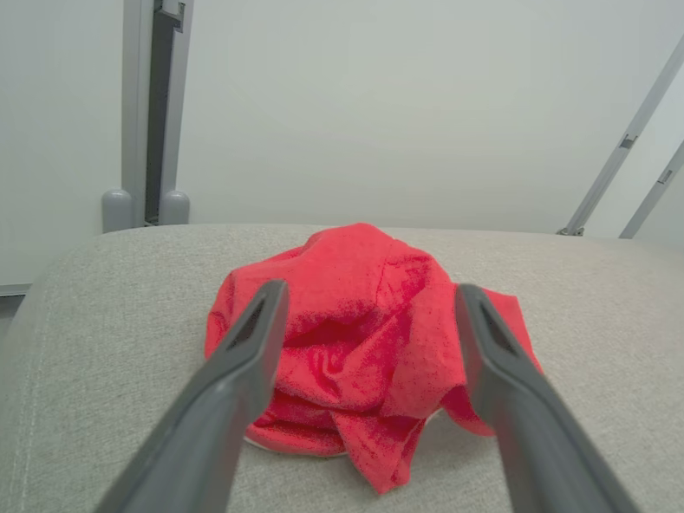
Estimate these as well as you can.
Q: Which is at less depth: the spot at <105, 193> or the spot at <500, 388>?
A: spot at <500, 388>
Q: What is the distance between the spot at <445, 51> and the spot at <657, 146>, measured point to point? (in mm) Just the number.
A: 768
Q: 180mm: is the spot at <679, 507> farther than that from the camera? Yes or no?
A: yes
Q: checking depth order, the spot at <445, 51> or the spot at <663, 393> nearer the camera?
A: spot at <663, 393>
